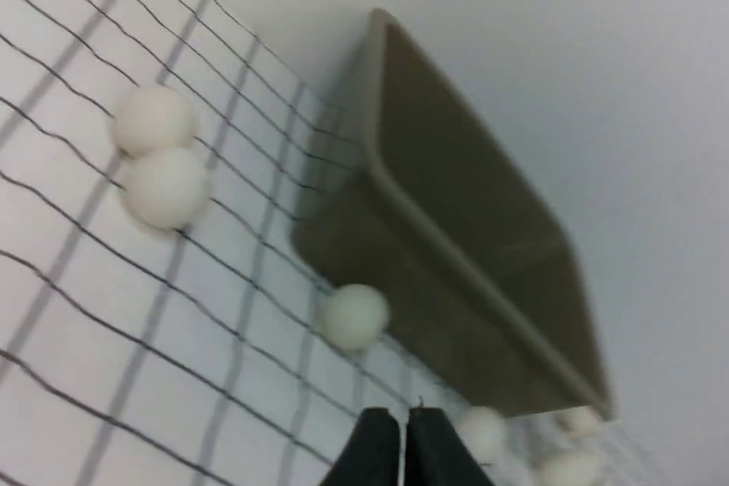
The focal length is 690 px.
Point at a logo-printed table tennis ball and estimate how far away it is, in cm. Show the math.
Pixel: (157, 116)
Opposite edges: (113, 127), (192, 109)
Size in pixels = sqrt((192 - 113)^2 + (127 - 109)^2) = 81 px
Real size: about 4.4 cm
Depth = focal length * real size / size in pixels = 690 * 4.4 / 81 = 37.5 cm
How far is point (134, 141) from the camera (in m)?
0.353
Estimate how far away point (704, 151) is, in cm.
58.7
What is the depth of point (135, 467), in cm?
26.6
